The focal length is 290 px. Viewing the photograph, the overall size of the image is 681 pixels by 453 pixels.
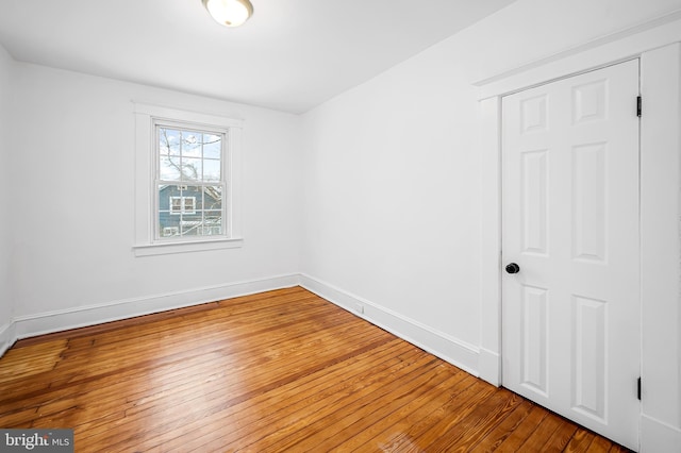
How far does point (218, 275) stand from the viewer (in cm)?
413

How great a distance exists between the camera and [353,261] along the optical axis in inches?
145

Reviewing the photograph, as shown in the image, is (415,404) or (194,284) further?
(194,284)

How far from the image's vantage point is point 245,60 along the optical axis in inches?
115

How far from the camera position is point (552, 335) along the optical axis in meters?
1.91

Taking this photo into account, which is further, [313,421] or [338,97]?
[338,97]

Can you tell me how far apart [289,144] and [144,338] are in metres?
3.23

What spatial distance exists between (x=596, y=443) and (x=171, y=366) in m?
2.98

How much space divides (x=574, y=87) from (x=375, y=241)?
84.0 inches

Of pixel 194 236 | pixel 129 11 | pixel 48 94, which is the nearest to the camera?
pixel 129 11

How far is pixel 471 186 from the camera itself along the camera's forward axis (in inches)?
92.0

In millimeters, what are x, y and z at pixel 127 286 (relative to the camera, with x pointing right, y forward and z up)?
(-2555, 3500, -720)

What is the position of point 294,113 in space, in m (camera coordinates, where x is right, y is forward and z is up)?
(-0.74, 4.68, 1.81)

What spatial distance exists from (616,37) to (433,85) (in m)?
1.24

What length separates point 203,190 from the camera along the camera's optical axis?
13.5ft

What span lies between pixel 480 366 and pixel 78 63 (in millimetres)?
4685

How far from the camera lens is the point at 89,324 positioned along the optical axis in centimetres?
327

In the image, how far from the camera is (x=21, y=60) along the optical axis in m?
2.88

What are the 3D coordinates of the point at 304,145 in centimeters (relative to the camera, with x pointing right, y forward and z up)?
(-57, 464, 129)

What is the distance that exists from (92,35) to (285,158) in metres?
2.57

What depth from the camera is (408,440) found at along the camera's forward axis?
5.50 feet

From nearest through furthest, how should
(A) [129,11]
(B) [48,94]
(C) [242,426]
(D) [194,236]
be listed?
1. (C) [242,426]
2. (A) [129,11]
3. (B) [48,94]
4. (D) [194,236]

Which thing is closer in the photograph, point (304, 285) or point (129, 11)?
point (129, 11)
